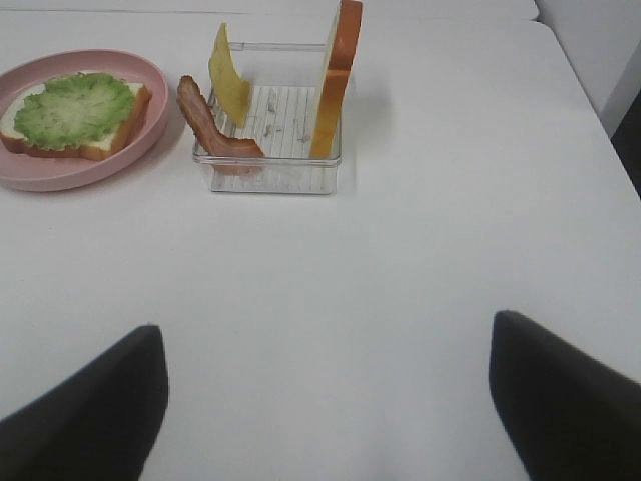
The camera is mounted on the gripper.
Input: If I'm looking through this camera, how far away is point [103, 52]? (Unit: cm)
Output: Approx. 57.7 centimeters.
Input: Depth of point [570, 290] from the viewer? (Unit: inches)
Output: Approx. 16.0 inches.
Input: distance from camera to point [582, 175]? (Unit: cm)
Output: Approx. 49.1 centimeters.
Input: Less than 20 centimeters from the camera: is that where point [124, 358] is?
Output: Yep.
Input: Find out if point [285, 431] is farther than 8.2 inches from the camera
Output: Yep.
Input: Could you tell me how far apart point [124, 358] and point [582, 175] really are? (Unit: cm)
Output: Approx. 49.5 centimeters.
